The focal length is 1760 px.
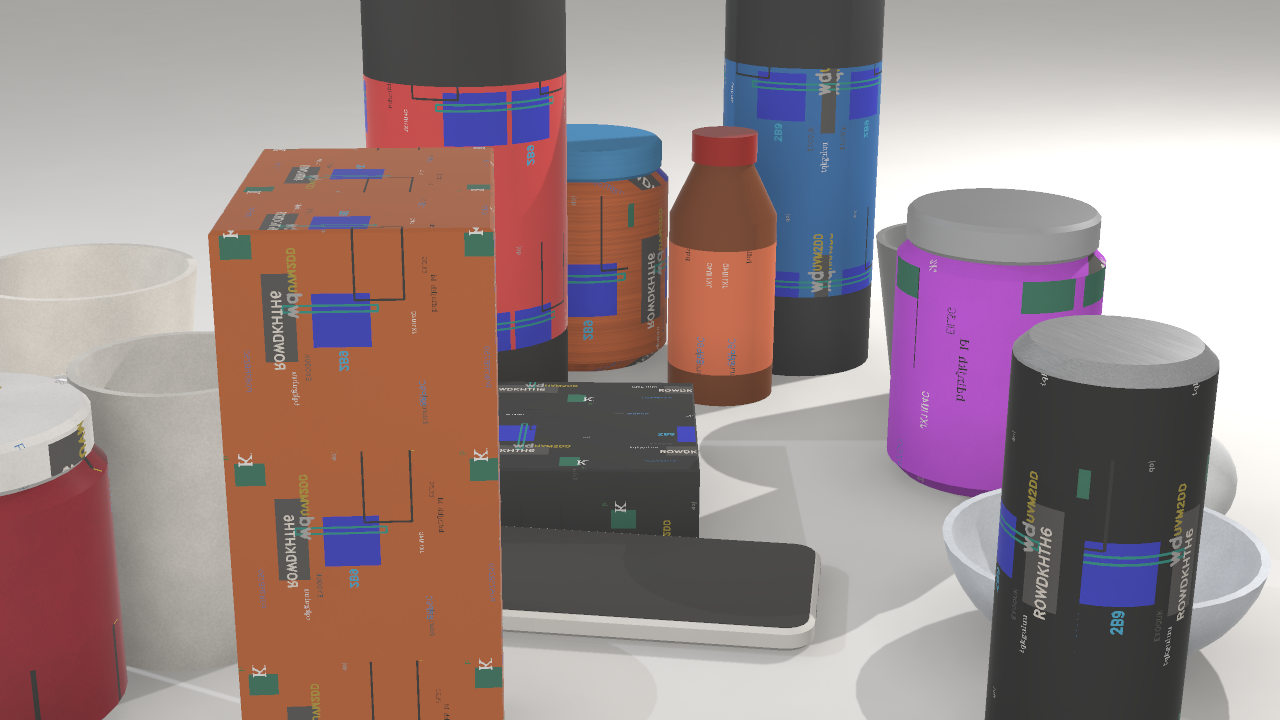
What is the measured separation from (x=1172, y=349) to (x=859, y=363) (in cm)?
42.2

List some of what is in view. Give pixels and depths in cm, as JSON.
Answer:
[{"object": "box", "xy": [362, 433], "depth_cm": 41.6}, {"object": "jar", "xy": [974, 319], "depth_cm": 68.6}]

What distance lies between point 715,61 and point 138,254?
4.129 feet

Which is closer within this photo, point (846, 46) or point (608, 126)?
point (846, 46)

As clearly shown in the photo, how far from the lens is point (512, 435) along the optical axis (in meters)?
0.69

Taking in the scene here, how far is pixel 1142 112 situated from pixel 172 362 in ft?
3.91

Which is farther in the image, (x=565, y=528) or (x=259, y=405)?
(x=565, y=528)

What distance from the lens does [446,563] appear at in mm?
428

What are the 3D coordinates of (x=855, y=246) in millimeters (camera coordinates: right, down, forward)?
(104, -55, 852)

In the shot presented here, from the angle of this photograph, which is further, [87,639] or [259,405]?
[87,639]

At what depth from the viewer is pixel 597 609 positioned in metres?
0.59

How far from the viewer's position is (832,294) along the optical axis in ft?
2.79

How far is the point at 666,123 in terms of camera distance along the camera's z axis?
5.014 feet

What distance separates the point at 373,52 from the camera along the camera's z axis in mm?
740

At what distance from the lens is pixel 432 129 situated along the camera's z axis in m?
0.73

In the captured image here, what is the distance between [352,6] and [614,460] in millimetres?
1809

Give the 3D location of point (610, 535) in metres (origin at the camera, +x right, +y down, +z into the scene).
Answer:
(-0.011, 0.065, 0.653)

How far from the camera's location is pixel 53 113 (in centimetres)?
155.6
